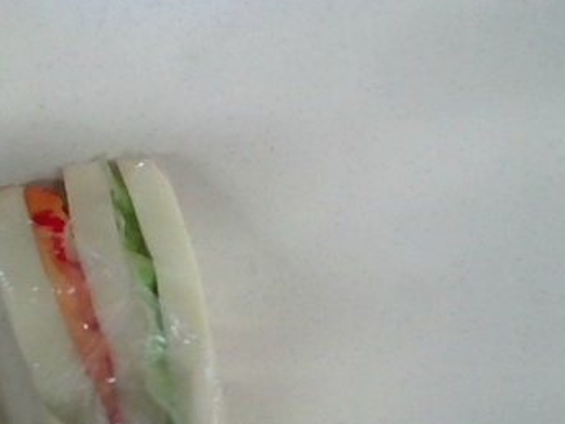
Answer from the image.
Prompt: quick q: the point at 414,183 farther from cam than the small triangular wedge sandwich at pixel 107,337?
Response: yes

Prompt: quick q: the point at 151,270 farther from cam than the point at 51,189?
Response: no

Prompt: quick q: the point at 112,354 farther from cam than the point at 166,175?
Response: no

Prompt: Can you measure the point at 51,189 to the small triangular wedge sandwich at pixel 107,337, in centimeters? Digits only.
Response: 5.6

Prompt: How far is the point at 112,354 to the point at 414,183, in centimeters? Digits only.
Response: 11.0

Prompt: the depth at the point at 10,308, in centimeters? Digits only.
Response: 15.1

Prompt: What's the depth of the point at 35,350 in this frame, in centimeters? Digits only.
Response: 14.7

Prompt: Give the 3D distance separating the point at 151,270 and the point at 166,175. (Unit: centimeters) Digits only.
Response: 4.2

